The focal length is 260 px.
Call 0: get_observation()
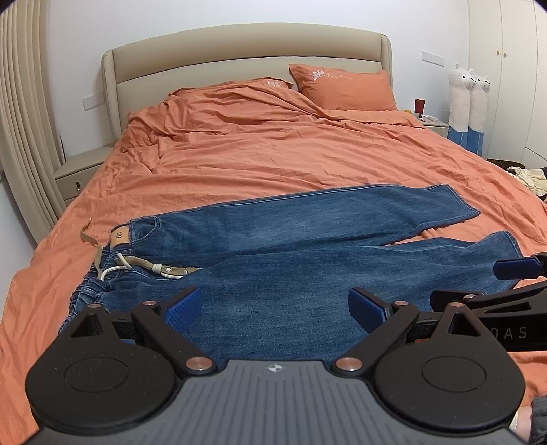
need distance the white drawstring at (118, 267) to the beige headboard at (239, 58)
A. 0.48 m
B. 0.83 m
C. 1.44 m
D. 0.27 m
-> C. 1.44 m
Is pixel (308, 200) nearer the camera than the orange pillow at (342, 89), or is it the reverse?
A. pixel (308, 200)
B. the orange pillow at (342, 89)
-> A. pixel (308, 200)
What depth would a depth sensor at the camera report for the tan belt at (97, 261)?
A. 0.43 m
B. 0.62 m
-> A. 0.43 m
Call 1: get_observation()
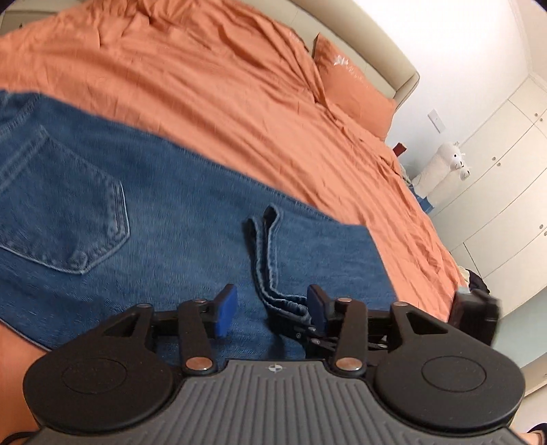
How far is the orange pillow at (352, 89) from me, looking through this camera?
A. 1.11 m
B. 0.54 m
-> A. 1.11 m
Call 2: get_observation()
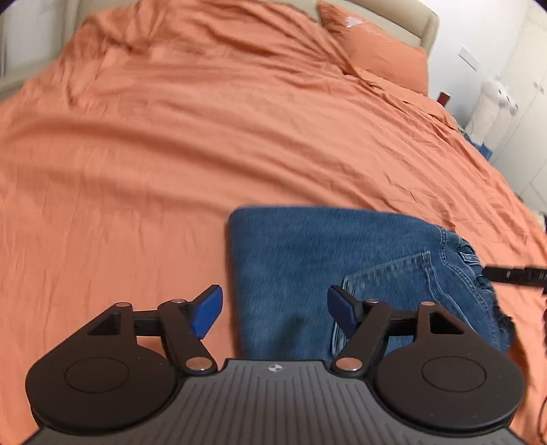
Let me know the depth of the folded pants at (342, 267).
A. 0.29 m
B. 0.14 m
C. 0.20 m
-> C. 0.20 m
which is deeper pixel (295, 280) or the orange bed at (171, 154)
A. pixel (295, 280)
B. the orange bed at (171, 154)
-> B. the orange bed at (171, 154)
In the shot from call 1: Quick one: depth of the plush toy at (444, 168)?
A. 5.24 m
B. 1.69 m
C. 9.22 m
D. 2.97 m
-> B. 1.69 m
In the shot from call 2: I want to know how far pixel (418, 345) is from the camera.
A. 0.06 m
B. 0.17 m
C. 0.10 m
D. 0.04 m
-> A. 0.06 m
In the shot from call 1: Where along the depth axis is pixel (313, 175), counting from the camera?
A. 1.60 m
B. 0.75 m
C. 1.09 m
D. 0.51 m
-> D. 0.51 m
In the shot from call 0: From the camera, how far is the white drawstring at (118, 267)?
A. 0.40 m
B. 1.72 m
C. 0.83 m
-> A. 0.40 m
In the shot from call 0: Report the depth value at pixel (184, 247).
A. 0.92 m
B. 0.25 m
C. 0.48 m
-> C. 0.48 m
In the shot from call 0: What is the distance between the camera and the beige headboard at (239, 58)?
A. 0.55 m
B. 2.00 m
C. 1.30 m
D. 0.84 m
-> C. 1.30 m
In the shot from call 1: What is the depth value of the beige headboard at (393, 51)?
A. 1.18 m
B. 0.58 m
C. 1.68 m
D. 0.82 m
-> A. 1.18 m
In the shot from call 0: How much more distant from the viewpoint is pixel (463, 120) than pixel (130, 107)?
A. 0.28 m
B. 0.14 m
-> A. 0.28 m
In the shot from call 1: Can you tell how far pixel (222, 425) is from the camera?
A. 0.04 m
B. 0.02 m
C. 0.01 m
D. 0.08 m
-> A. 0.04 m
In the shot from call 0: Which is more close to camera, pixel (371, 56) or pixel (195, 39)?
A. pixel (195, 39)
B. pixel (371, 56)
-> A. pixel (195, 39)
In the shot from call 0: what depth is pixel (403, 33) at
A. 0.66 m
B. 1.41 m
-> B. 1.41 m
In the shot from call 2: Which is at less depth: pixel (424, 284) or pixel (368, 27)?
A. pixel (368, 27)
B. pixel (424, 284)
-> B. pixel (424, 284)
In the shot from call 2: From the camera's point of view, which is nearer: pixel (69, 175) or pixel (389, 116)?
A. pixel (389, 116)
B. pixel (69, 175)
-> B. pixel (69, 175)
